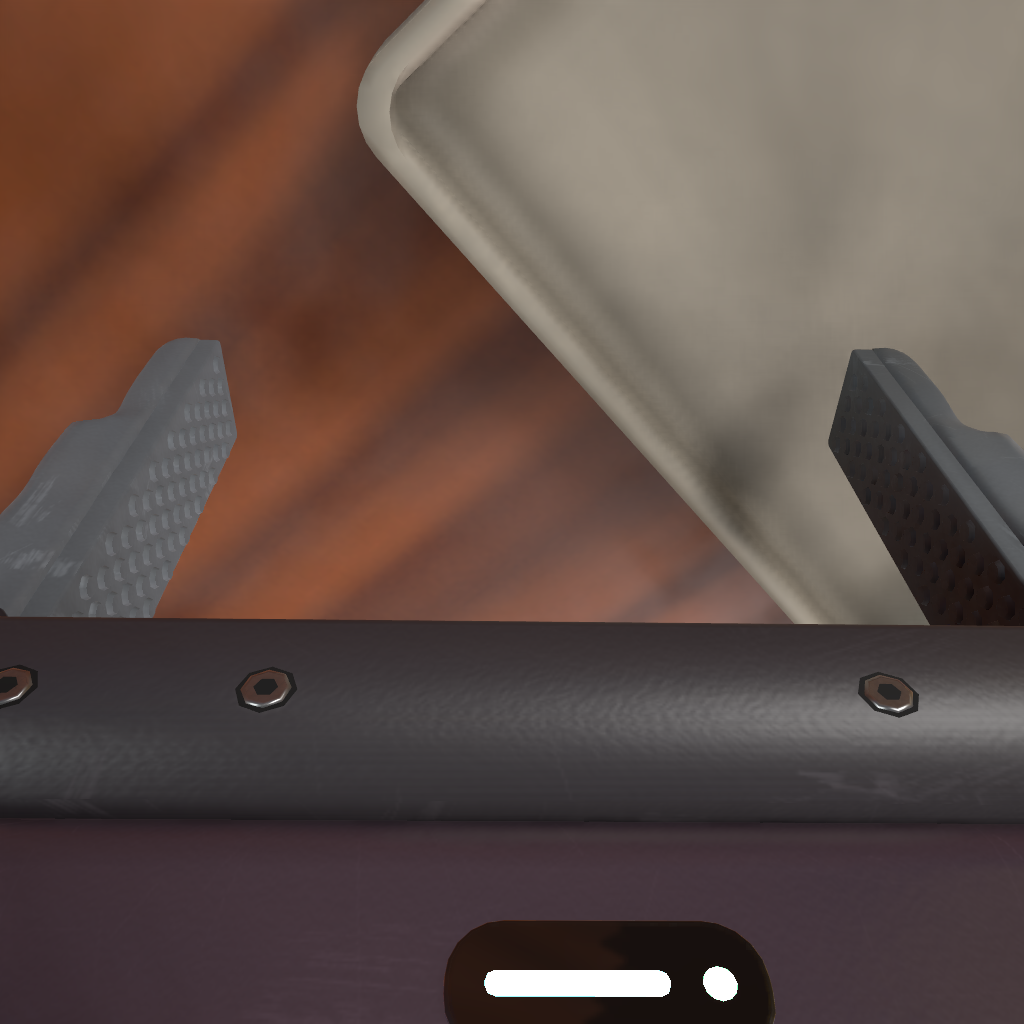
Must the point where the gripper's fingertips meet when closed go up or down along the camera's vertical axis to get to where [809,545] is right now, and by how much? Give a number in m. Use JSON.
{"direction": "down", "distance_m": 0.029}

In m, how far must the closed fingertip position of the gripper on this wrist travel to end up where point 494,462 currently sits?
0.033

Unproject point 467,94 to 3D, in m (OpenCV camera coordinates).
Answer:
(-0.007, -0.068, 0.145)

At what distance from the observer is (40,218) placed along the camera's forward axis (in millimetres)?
160

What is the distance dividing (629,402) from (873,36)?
69mm

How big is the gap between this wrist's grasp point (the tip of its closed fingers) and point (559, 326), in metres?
0.014

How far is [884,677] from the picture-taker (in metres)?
0.074

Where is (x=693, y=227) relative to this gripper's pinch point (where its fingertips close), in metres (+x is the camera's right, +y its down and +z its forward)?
(0.028, -0.029, -0.004)

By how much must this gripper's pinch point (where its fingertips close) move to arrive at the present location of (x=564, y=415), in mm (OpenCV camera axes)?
(7, 2, 24)

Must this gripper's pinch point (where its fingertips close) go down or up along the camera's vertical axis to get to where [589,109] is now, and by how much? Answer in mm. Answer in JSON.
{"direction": "up", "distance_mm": 44}

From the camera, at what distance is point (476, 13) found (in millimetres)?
136

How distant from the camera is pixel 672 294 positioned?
166 mm

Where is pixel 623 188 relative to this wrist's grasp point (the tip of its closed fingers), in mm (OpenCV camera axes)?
(15, -34, -8)

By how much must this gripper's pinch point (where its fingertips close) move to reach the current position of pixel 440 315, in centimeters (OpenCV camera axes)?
(-1.8, -1.6, 1.0)

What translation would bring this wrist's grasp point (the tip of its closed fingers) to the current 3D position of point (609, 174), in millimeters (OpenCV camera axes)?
(12, -36, -10)

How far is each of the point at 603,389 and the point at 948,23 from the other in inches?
3.09

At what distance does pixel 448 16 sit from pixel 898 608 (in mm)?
164

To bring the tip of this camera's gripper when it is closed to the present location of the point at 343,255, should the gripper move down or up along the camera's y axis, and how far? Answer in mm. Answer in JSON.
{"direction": "up", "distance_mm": 26}

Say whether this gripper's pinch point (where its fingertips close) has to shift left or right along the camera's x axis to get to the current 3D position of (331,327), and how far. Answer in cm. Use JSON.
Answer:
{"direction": "left", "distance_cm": 3.9}

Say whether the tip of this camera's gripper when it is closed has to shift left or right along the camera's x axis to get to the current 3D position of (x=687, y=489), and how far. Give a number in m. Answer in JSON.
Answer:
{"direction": "right", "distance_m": 0.030}
